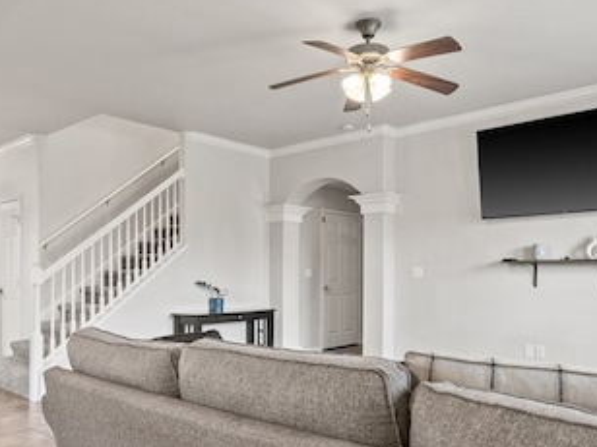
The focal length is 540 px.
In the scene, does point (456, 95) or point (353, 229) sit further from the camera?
point (353, 229)

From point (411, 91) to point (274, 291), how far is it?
3071 mm

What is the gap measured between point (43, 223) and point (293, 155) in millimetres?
2965

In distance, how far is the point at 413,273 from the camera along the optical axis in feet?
18.9

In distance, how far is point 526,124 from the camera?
4981 millimetres

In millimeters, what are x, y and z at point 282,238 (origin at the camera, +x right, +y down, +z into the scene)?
(-208, 219, 6779)

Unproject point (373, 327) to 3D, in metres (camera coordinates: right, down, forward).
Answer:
(0.81, 1.16, 5.85)

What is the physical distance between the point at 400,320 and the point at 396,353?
0.36 metres

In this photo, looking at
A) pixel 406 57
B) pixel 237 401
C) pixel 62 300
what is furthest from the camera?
pixel 62 300

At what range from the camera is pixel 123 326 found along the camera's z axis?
17.5 feet

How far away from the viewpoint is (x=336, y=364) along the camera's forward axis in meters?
1.40

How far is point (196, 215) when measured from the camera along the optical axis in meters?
6.18

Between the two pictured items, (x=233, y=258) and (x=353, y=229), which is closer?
(x=233, y=258)

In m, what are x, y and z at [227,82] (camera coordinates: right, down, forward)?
(-0.59, -1.14, 4.64)

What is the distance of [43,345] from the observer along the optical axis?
4.80 metres

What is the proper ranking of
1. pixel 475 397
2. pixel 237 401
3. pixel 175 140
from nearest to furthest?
pixel 475 397
pixel 237 401
pixel 175 140

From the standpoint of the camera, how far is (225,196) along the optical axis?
652 centimetres

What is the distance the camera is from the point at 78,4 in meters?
3.33

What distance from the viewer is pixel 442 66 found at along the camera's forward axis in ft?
14.1

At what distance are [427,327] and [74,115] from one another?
4156mm

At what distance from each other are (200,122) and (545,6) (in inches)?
137

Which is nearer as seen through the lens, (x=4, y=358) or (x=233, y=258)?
(x=4, y=358)

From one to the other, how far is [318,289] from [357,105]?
167 inches
